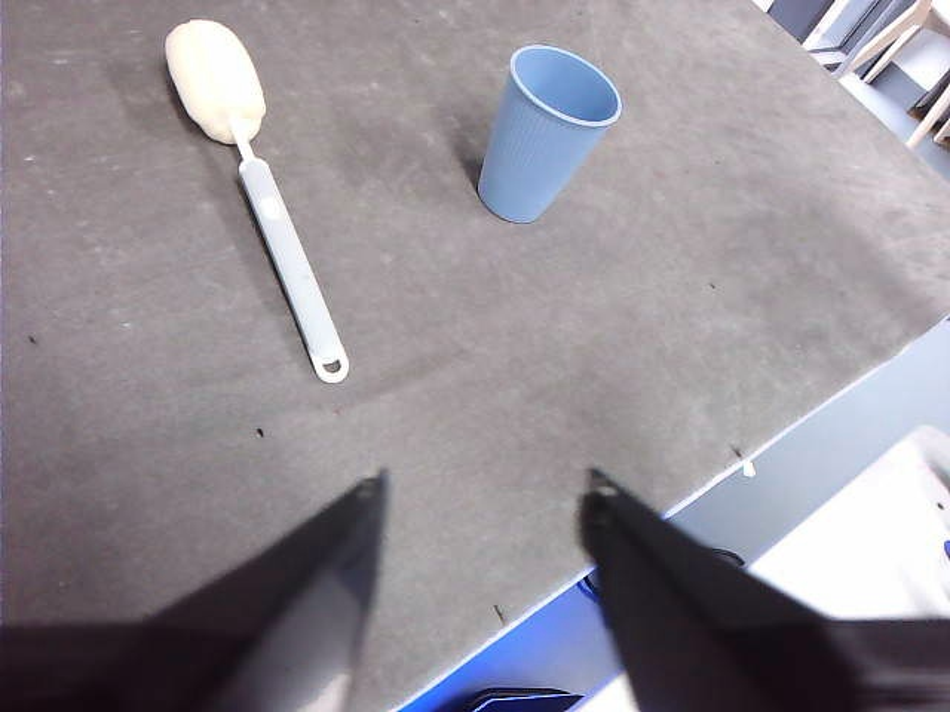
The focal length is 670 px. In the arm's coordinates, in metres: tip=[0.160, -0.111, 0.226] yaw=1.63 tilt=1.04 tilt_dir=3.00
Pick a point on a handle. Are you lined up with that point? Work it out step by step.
Handle: pixel (321, 340)
Spot straight below the gripper: (331, 704)
Offset right in the image ≈ -0.033 m
Offset up in the image ≈ 0.184 m
Image right, in the arm's axes = (cos(yaw), sin(yaw)) = (cos(1.63), sin(1.63)) = (-0.059, 0.998)
Image up, in the arm's axes = (-sin(yaw), cos(yaw)) = (-0.998, -0.059)
Move = offset right × image right + offset up × image up = -0.033 × (-0.059, 0.998) + 0.184 × (-0.998, -0.059) = (-0.182, -0.044) m
New position = tip + move = (0.160, -0.111) + (-0.182, -0.044) = (-0.022, -0.155) m
Length of the move = √((-0.182)² + (-0.044)²) = 0.187 m
Lined up (within 0.02 m)? 0.187 ≥ 0.02, so no
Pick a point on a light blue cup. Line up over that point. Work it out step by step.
Light blue cup: pixel (566, 119)
Spot straight below the gripper: (331, 704)
Offset right in the image ≈ 0.095 m
Offset up in the image ≈ 0.333 m
Image right, in the arm's axes = (cos(yaw), sin(yaw)) = (cos(1.63), sin(1.63)) = (-0.059, 0.998)
Image up, in the arm's axes = (-sin(yaw), cos(yaw)) = (-0.998, -0.059)
Move = offset right × image right + offset up × image up = 0.095 × (-0.059, 0.998) + 0.333 × (-0.998, -0.059) = (-0.338, 0.075) m
New position = tip + move = (0.160, -0.111) + (-0.338, 0.075) = (-0.178, -0.036) m
Length of the move = √((-0.338)² + 0.075²) = 0.346 m
Lined up already (within 0.02 m)? 0.346 ≥ 0.02, so no
